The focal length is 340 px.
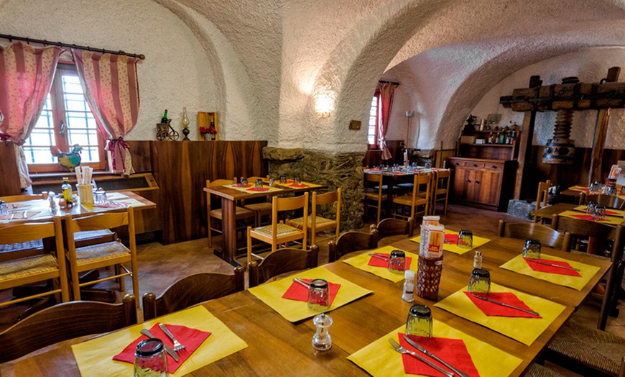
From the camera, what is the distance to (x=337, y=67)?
13.6ft

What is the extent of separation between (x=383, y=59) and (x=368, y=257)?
320cm

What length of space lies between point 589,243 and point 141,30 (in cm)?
510

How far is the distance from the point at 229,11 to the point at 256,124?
5.08 ft

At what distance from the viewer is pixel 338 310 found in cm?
124

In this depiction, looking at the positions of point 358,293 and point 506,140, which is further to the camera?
point 506,140

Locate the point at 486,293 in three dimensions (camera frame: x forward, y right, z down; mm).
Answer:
(1358, 696, 420)

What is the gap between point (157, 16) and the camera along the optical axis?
4.04 m

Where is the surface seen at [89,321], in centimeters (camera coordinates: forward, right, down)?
(112, -74, 44)

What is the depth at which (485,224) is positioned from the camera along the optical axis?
5.38 metres

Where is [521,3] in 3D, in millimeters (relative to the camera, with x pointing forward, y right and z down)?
(3824, 2346, -2080)

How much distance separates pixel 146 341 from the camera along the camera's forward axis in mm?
840

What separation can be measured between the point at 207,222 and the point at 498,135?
19.1 feet

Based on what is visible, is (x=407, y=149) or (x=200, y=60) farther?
(x=407, y=149)

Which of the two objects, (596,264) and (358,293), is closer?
(358,293)

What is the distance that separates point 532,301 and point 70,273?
2922mm

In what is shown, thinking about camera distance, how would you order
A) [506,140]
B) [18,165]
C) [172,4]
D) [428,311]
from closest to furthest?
[428,311] → [18,165] → [172,4] → [506,140]

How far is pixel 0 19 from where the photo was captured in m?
3.22

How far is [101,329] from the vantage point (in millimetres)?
1139

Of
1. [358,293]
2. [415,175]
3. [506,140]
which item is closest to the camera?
[358,293]

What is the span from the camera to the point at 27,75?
3.33 metres

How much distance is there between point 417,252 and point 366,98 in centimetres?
309

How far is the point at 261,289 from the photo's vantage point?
137 centimetres
